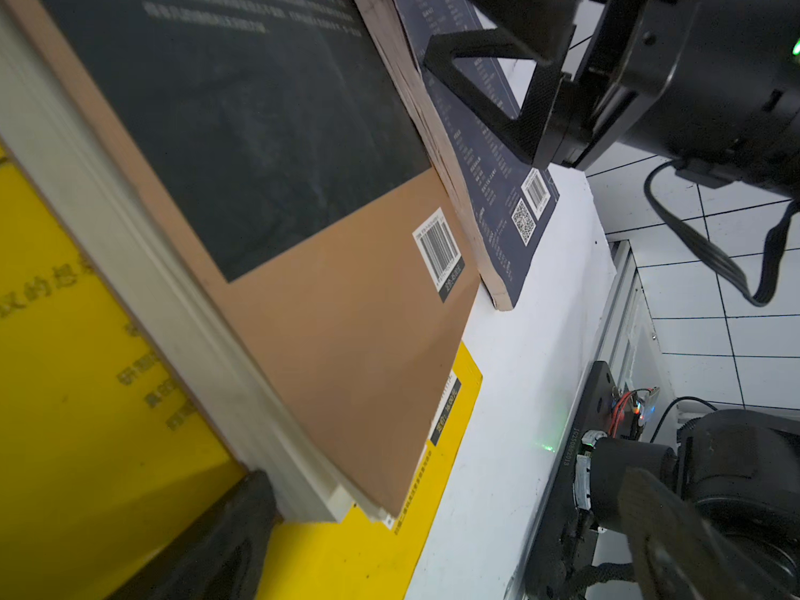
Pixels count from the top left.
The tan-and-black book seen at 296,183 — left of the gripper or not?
yes
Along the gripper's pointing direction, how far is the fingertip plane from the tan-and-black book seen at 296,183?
42 mm
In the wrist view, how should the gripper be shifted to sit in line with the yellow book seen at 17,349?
left: 79 mm, up: 47 mm
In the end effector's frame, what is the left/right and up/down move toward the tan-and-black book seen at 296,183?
left: 41 mm, up: 65 mm
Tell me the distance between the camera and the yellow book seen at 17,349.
68 mm
